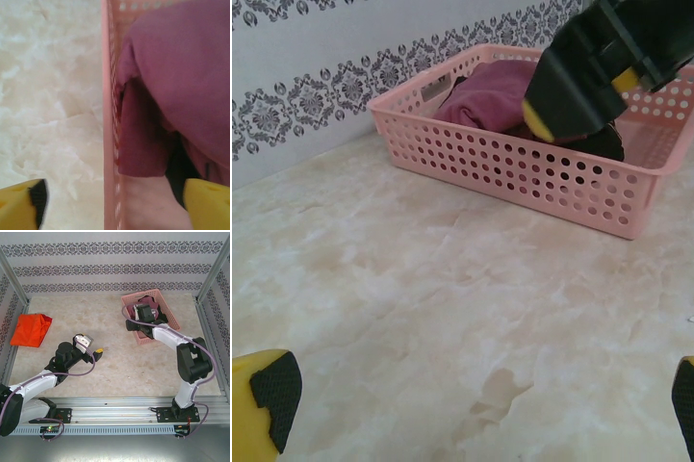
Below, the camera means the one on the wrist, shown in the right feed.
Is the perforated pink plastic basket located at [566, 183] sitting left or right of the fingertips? I'm going with right.
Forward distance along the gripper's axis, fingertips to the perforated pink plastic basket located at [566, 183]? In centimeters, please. 27 centimeters in the pointing direction.
